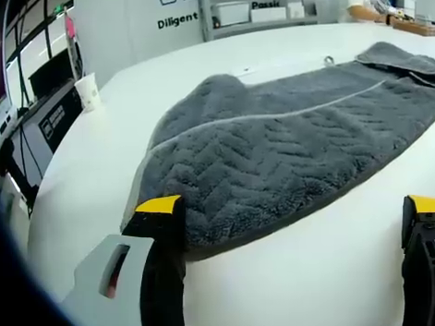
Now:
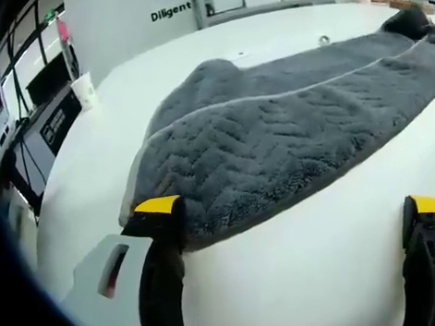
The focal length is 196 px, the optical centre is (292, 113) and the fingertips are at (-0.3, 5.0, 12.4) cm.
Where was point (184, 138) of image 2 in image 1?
[189, 150]
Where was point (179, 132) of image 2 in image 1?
[184, 143]
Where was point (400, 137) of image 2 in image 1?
[400, 159]
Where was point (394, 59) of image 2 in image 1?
[397, 82]
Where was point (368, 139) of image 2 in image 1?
[368, 162]
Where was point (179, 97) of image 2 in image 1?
[185, 109]
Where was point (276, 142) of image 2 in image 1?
[280, 161]
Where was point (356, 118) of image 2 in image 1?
[357, 141]
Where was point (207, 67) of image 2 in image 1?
[213, 82]
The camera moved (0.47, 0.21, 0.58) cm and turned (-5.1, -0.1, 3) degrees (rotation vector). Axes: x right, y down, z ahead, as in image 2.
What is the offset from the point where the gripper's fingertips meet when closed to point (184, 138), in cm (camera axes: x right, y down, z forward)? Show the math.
In image 1: (189, 150)
Lens distortion: too large to triangulate
Depth ≈ 15.1 cm
Right of the camera ≈ -9.4 cm
Down from the camera ≈ 2.2 cm
From the fingertips = (right, down, depth) − fingertips = (-9.4, 2.2, 15.1) − (-0.3, 5.0, 12.4) = (-9.1, -2.8, 2.7) cm
Between the fingers? no
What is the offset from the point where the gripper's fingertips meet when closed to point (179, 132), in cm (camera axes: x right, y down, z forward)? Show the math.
In image 1: (184, 143)
Lens distortion: too large to triangulate
Depth ≈ 15.7 cm
Right of the camera ≈ -10.3 cm
Down from the camera ≈ 1.6 cm
From the fingertips = (right, down, depth) − fingertips = (-10.3, 1.6, 15.7) − (-0.3, 5.0, 12.4) = (-10.0, -3.4, 3.3) cm
Between the fingers? no
